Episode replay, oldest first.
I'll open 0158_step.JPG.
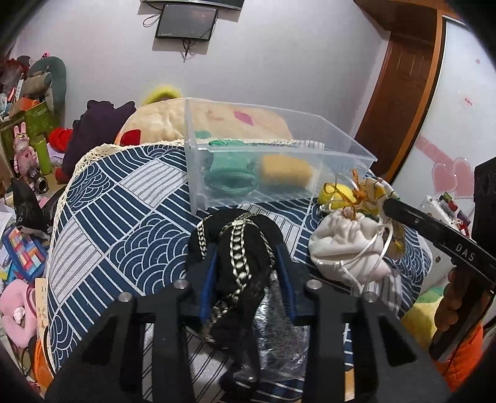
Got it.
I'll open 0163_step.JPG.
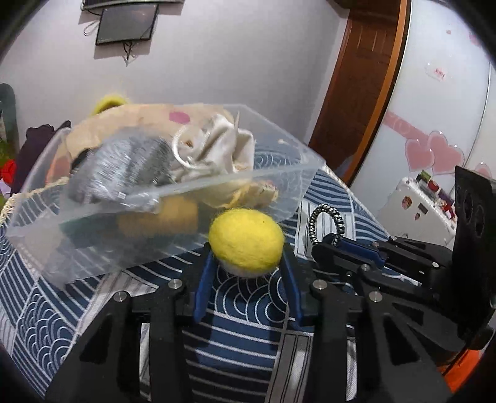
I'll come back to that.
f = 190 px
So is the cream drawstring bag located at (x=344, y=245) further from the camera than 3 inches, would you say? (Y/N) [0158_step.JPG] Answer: Y
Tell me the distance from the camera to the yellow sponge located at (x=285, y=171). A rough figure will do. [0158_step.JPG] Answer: The yellow sponge located at (x=285, y=171) lies at roughly 8 inches from the camera.
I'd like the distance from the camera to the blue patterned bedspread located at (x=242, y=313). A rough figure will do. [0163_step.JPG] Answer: The blue patterned bedspread located at (x=242, y=313) has a depth from the camera of 5 inches.
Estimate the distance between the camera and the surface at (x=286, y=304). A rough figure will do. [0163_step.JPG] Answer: The surface at (x=286, y=304) sits 5 inches from the camera.
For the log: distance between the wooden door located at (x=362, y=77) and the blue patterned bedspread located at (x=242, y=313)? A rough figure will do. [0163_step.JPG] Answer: The direct distance between the wooden door located at (x=362, y=77) and the blue patterned bedspread located at (x=242, y=313) works out to 87 inches.
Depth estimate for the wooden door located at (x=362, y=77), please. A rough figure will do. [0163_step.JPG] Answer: The camera depth at the wooden door located at (x=362, y=77) is 55 inches.
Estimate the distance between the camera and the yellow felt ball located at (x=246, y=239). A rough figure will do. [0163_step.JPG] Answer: Looking through the camera, the yellow felt ball located at (x=246, y=239) is about 4 inches away.
